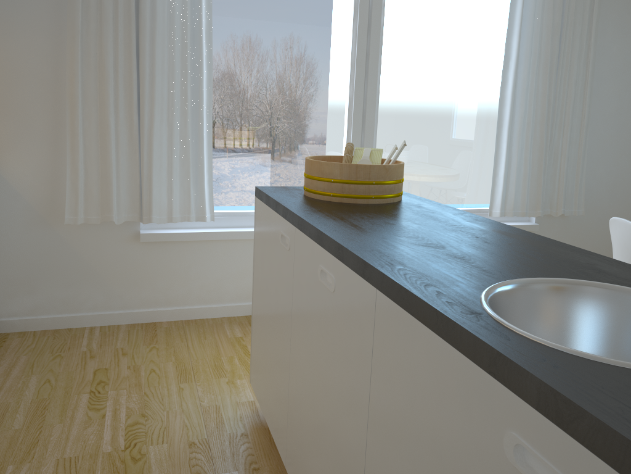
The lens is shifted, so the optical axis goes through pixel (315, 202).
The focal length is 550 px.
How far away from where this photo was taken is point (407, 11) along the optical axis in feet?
11.4

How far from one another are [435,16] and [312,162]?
206 cm

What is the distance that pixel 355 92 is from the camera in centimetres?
343

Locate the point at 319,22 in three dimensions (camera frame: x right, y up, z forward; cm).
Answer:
(2, 109, 332)

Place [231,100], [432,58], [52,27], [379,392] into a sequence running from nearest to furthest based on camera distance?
1. [379,392]
2. [52,27]
3. [231,100]
4. [432,58]

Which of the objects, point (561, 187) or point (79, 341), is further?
point (561, 187)

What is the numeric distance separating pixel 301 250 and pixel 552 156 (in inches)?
111

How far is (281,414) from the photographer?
1840 millimetres

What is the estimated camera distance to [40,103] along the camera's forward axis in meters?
2.84

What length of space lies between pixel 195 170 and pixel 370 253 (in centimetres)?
205

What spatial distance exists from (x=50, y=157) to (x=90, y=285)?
0.74 m

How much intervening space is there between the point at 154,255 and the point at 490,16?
2672 millimetres

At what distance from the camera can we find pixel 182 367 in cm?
267

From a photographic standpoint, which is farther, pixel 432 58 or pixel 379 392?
pixel 432 58

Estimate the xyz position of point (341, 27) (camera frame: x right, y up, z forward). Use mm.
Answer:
(158, 1079, 3367)

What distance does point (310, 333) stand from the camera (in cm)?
152

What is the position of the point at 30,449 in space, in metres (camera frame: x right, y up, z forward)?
(-1.04, -0.90, 1.99)

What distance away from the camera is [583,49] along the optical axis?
3.76 meters

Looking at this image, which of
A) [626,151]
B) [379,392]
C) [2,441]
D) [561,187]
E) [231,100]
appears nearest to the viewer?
[379,392]

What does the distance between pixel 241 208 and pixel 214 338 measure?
801 millimetres

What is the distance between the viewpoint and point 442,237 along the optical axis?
56.0 inches

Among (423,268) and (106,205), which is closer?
(423,268)

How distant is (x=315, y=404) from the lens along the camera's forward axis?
1482 mm
